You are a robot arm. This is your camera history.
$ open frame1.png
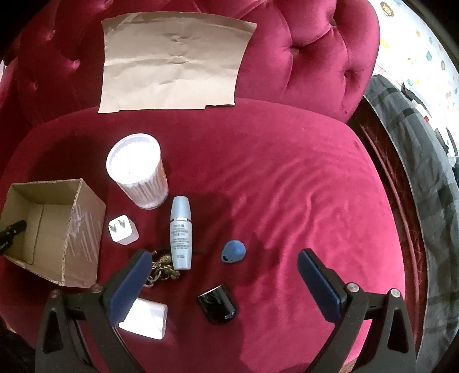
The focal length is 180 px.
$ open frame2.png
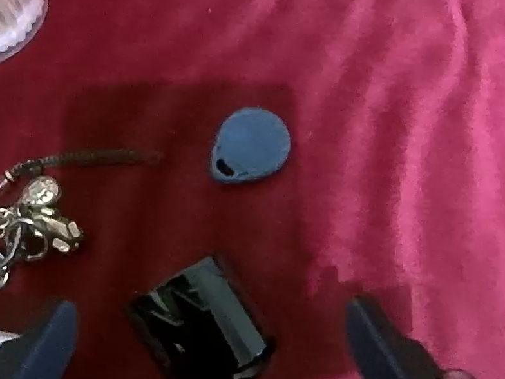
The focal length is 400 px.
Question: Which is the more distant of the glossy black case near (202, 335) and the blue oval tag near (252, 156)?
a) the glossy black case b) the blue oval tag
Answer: b)

